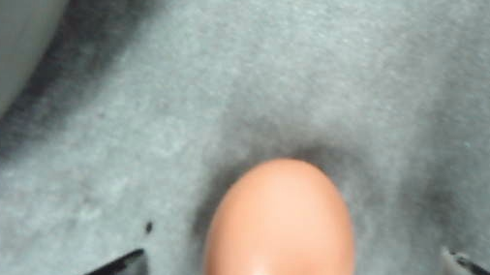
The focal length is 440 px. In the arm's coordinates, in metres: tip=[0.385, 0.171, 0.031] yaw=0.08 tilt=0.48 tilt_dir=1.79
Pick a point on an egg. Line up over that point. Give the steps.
Egg: at (279, 263)
Where the gripper would land: (302, 261)
Error right in the image: about -0.005 m
Error up in the image: about 0.001 m
Image right, in the arm's axes = (cos(yaw), sin(yaw)) = (cos(0.08), sin(0.08)) = (0.997, 0.080)
Image up, in the arm's axes = (-sin(yaw), cos(yaw)) = (-0.080, 0.997)
Move = error right * image right + error up * image up = -0.005 * (0.997, 0.080) + 0.001 * (-0.080, 0.997) = (-0.005, 0.001) m
Goal = tip + move = (0.385, 0.171) + (-0.005, 0.001) = (0.380, 0.172) m
Distance to move = sqrt((-0.005)^2 + 0.001^2) = 0.005 m
Lined up before the move (within 0.02 m)? 0.005 < 0.02, so yes
